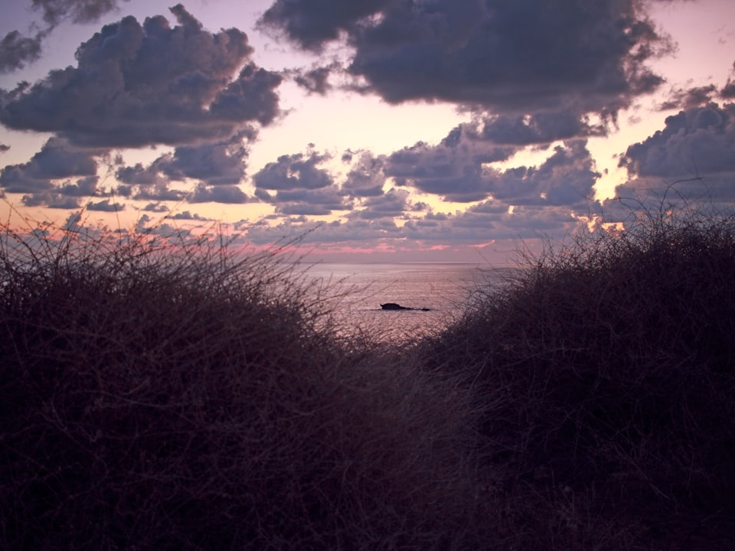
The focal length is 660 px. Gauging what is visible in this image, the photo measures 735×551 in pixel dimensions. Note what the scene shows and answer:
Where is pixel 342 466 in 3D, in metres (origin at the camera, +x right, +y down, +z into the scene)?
(-0.16, 1.25, 4.33)

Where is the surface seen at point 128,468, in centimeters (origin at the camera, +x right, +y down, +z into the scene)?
(-141, 114, 394)

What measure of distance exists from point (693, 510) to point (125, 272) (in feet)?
18.5

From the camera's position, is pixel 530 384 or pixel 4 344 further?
pixel 530 384

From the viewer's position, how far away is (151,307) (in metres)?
4.34

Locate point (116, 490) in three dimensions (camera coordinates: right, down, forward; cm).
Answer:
(-146, 125, 388)

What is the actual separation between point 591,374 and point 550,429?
894 mm

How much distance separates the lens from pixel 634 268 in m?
8.96

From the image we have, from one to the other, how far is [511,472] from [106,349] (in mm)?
5172

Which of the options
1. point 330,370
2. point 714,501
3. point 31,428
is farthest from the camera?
point 714,501

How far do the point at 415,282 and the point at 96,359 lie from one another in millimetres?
70475

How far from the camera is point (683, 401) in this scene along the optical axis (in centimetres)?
778

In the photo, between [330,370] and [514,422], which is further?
[514,422]

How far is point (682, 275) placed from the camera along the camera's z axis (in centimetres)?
870

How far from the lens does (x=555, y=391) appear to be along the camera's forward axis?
837 cm

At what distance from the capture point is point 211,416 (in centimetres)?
412

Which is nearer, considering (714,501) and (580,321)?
(714,501)

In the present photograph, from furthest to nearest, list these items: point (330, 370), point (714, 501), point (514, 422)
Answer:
point (514, 422) → point (714, 501) → point (330, 370)

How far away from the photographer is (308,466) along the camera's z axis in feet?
14.0

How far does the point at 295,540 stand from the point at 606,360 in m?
5.19

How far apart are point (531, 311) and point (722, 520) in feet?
11.9

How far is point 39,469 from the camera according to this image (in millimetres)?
3917

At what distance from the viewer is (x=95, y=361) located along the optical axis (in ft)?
13.5
